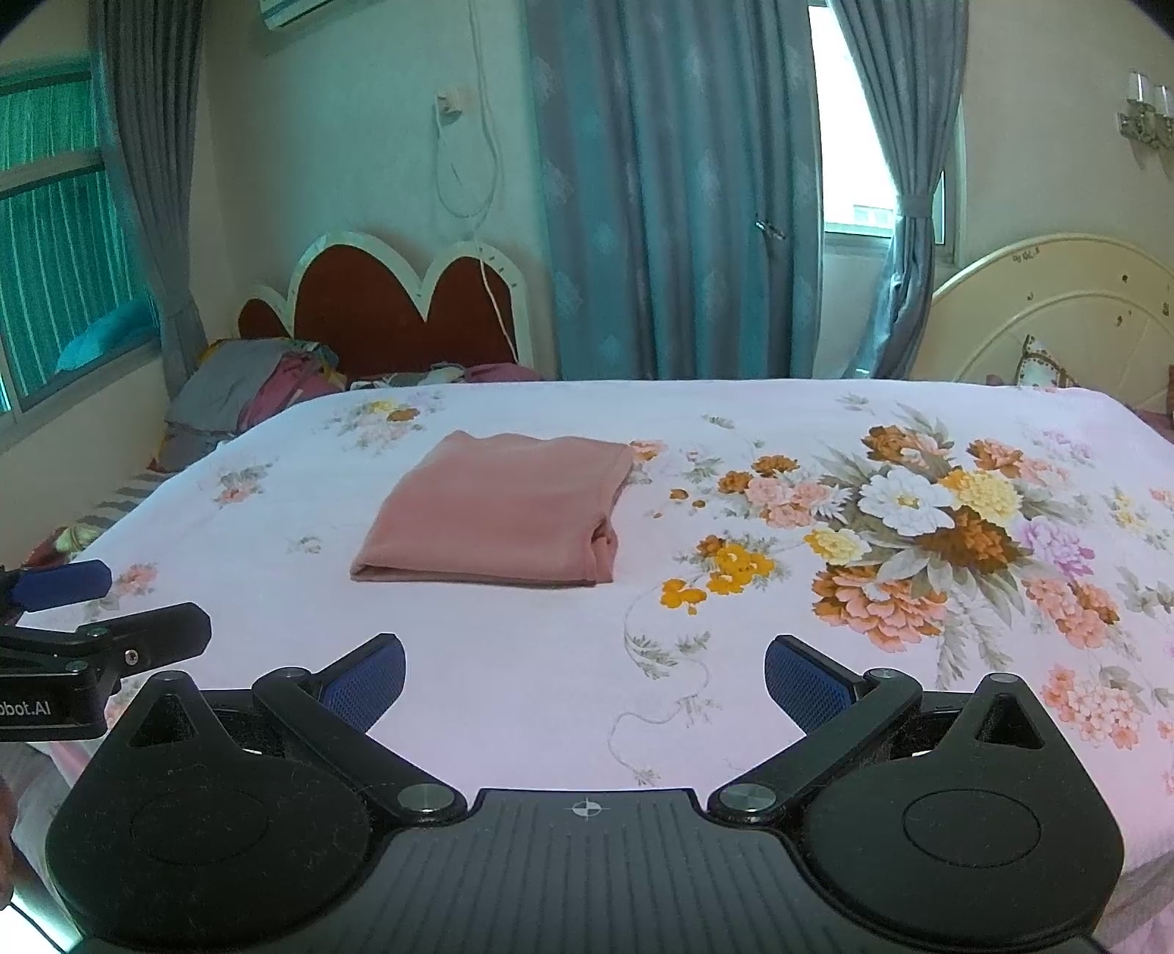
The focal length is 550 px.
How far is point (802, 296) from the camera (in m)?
1.491
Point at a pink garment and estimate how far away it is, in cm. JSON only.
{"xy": [507, 508], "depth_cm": 58.8}
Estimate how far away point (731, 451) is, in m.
0.696
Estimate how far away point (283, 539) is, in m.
0.595
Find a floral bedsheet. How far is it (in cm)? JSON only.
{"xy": [947, 534], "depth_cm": 50.1}
